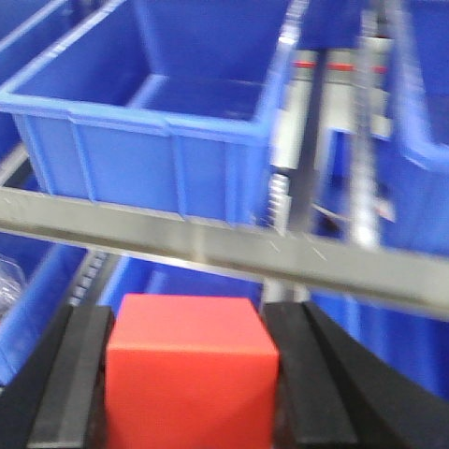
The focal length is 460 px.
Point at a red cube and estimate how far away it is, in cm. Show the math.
Pixel: (192, 362)
Endpoints: (107, 371), (277, 371)
Apparent size = 277 - 107 = 170 px
Physical size ≈ 3.5 cm
Depth = focal length × physical size / apparent size = 460 × 3.5 / 170 = 9.5 cm
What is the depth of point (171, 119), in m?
0.54
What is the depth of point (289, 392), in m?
0.09
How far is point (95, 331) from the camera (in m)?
0.10
